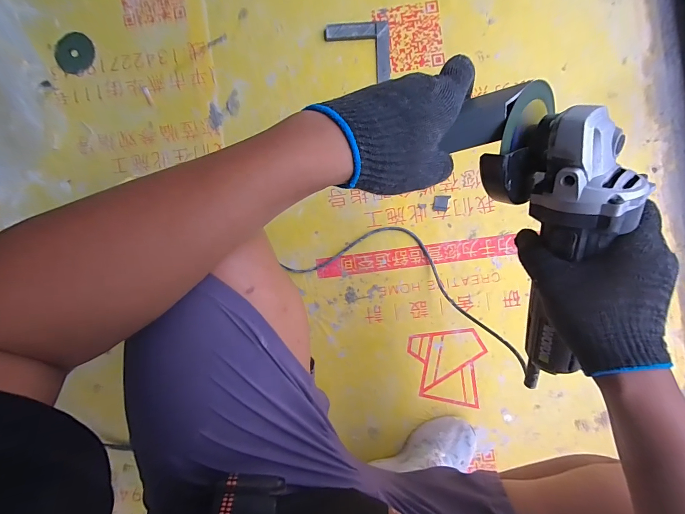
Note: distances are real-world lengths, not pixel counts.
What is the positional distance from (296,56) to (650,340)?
0.73m

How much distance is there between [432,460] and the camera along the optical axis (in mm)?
600

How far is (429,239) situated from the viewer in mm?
680

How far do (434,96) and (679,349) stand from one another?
0.83 m

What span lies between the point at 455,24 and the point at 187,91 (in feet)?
1.93

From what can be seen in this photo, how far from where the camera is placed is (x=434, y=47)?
0.67 m

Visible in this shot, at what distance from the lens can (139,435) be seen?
0.960ft

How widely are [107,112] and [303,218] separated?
0.48m

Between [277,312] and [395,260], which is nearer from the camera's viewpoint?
[277,312]

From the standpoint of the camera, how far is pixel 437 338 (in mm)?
683

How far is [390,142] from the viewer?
213 mm

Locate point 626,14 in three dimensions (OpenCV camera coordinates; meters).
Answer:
(0.582, -0.496, 0.642)

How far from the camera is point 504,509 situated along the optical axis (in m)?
0.35

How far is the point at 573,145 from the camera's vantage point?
0.24 metres

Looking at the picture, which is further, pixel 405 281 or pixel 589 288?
pixel 405 281

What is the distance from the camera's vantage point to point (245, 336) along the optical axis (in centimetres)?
25.7

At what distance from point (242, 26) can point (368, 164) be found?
2.209 feet

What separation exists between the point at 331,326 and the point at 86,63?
0.78 m

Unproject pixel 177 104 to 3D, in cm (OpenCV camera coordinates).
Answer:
(-36.0, -33.1, 68.4)

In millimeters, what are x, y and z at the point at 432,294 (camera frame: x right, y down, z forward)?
(193, 81, 677)
